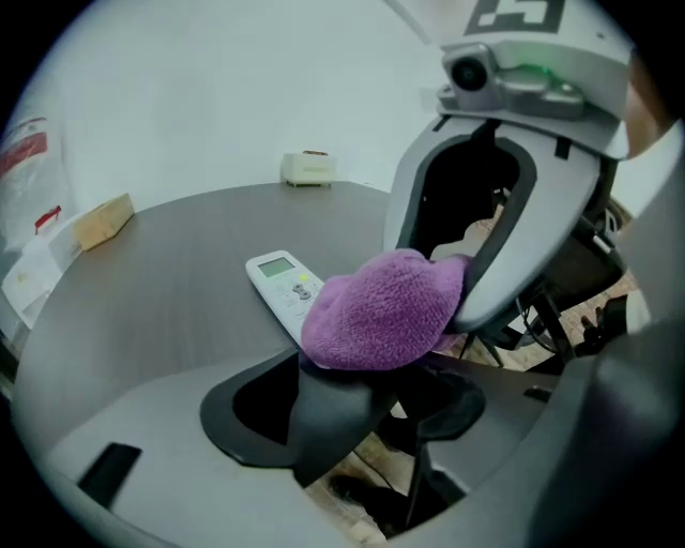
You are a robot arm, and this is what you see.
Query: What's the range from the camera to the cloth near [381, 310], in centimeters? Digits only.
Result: 6.5
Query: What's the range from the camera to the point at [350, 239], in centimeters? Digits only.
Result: 26.2
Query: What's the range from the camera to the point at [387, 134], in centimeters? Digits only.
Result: 88.7
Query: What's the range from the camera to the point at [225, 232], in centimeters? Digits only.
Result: 23.1
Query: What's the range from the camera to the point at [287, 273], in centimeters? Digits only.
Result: 14.6
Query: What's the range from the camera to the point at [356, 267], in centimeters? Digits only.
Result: 20.0
